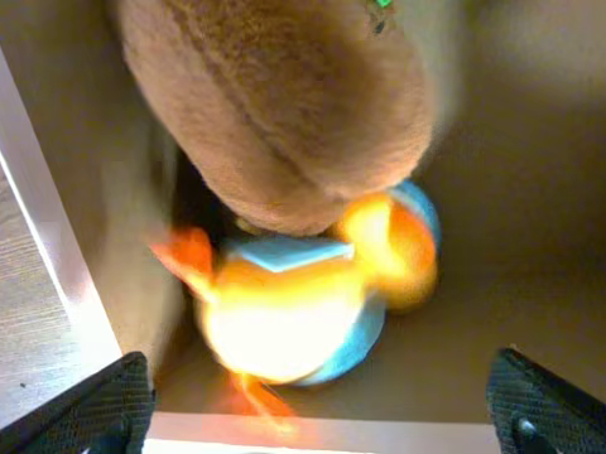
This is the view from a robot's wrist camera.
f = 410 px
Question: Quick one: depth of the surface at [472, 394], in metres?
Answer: approximately 0.123 m

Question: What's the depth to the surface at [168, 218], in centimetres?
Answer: approximately 15.3 cm

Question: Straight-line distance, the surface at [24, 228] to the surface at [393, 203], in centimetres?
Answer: approximately 21.7 cm

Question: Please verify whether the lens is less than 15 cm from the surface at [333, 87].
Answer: yes

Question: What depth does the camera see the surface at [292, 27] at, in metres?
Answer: approximately 0.095 m

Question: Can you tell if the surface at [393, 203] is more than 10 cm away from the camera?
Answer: yes

